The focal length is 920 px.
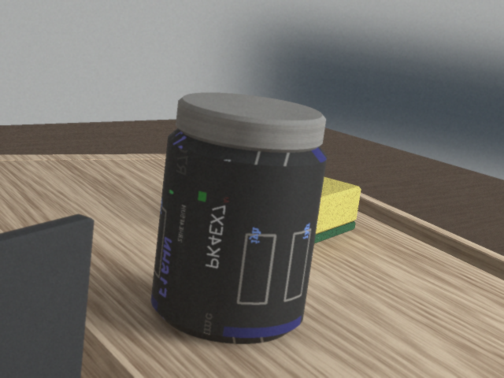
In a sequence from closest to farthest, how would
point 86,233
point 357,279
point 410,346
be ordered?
point 86,233, point 410,346, point 357,279

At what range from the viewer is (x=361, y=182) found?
5.11m

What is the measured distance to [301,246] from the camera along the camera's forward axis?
435mm

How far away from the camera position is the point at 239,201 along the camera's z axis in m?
0.41

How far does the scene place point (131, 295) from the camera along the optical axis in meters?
0.48

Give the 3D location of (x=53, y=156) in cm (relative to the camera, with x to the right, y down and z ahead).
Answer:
(-16.3, -2.7, 75.7)

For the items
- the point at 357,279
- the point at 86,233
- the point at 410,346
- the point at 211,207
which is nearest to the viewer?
the point at 86,233

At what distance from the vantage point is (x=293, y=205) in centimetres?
42.3

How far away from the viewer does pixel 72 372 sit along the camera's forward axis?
0.35 meters

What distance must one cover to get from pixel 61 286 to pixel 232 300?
111 mm

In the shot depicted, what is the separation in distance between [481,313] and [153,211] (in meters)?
0.24

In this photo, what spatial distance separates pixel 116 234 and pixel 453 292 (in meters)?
0.21

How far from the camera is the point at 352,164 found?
18.235 feet

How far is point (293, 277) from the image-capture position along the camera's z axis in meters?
0.44

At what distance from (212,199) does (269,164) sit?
31mm

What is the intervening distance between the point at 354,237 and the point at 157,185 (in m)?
0.16

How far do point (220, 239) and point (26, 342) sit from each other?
4.69 inches

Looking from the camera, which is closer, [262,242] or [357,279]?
[262,242]

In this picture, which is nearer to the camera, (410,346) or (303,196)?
(303,196)

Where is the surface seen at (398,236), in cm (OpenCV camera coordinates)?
(10.4, 3.4, 65.5)

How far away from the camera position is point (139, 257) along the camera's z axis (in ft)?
1.77

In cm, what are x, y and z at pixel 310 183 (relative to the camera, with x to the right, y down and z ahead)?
(2.7, -0.3, 42.8)
